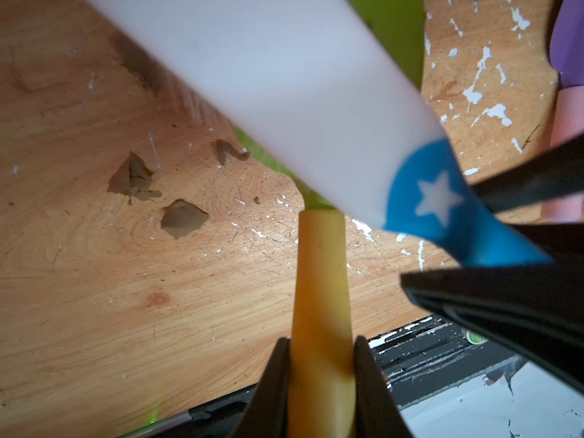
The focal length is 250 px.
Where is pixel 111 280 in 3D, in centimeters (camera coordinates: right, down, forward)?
(-12.7, 4.1, 19.0)

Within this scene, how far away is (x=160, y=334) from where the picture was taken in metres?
0.212

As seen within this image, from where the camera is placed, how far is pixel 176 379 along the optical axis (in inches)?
9.10

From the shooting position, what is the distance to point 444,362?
27.9 centimetres

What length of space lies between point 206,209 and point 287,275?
3.17 inches

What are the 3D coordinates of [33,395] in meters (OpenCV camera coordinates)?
(-0.197, 0.128, 0.216)

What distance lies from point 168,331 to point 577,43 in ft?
1.271

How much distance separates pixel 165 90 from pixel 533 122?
0.932 ft

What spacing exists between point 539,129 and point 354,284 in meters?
0.206

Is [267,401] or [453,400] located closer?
[267,401]

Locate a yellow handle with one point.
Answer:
(320, 296)

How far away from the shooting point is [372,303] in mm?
231

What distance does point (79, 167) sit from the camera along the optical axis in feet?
0.531

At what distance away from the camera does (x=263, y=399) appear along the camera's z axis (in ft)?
0.227

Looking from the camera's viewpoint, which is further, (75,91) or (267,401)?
(75,91)

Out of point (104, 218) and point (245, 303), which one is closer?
point (104, 218)

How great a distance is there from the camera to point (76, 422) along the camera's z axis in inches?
9.15

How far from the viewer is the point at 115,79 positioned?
0.148 m
